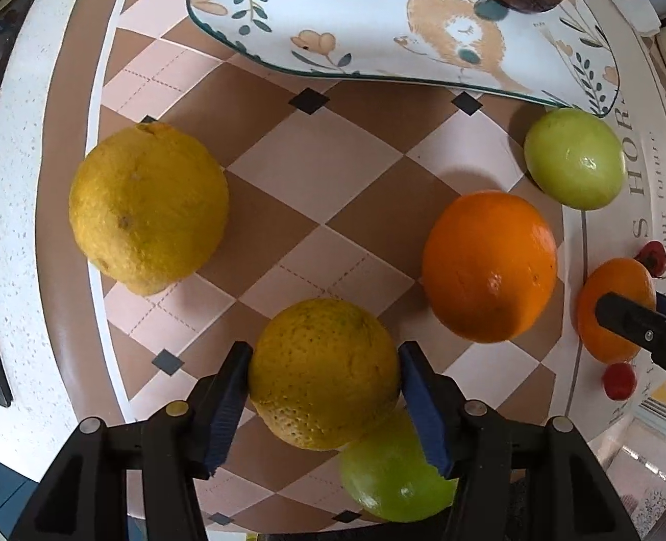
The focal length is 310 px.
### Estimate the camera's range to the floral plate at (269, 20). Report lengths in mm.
115 mm

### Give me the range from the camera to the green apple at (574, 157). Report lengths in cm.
10.1 cm

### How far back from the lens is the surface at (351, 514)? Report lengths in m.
0.155 m

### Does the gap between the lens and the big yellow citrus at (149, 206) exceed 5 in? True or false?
false

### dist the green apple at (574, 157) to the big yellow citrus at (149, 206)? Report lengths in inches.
6.5 in

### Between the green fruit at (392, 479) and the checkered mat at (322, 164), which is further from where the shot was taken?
the checkered mat

